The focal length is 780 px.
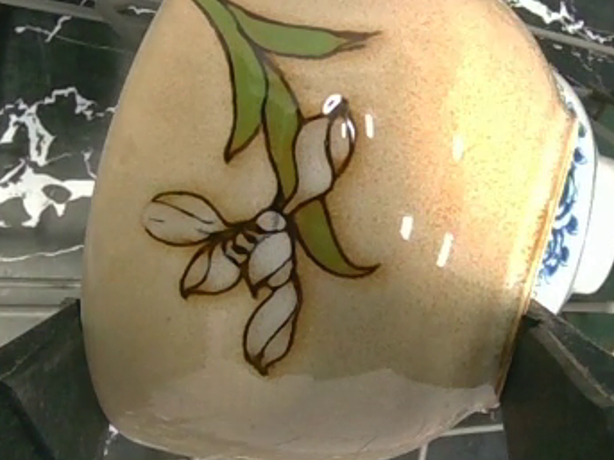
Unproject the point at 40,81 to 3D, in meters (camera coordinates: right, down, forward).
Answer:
(-0.092, -0.052, 0.274)

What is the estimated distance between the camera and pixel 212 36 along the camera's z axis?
112 mm

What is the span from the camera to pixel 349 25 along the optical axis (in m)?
0.113

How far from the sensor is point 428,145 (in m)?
0.112

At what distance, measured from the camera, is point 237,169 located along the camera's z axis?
0.111 m

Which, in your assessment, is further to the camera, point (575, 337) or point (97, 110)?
point (97, 110)

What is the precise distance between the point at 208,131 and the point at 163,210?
0.042 feet

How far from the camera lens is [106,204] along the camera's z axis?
0.113 m

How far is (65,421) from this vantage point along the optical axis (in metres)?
0.116

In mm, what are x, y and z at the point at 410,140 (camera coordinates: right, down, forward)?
(15, -13, 112)

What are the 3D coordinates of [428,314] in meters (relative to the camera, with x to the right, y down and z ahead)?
(0.019, 0.013, 0.117)

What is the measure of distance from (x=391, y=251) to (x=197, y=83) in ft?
0.120

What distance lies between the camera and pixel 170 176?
0.364ft

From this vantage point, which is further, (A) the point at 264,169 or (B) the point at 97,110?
(B) the point at 97,110

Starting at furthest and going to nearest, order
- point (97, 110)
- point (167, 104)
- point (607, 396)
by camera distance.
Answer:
point (97, 110) > point (167, 104) > point (607, 396)

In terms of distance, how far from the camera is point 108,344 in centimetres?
11.9

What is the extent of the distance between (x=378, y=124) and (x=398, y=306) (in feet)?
0.089

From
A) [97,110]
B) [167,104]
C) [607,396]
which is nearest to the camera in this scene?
[607,396]

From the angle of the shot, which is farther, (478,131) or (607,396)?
(478,131)

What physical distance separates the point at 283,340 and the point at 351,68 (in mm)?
41

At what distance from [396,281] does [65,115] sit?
19.9 centimetres

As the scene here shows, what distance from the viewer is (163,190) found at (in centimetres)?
11.1

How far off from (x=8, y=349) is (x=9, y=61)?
0.596ft
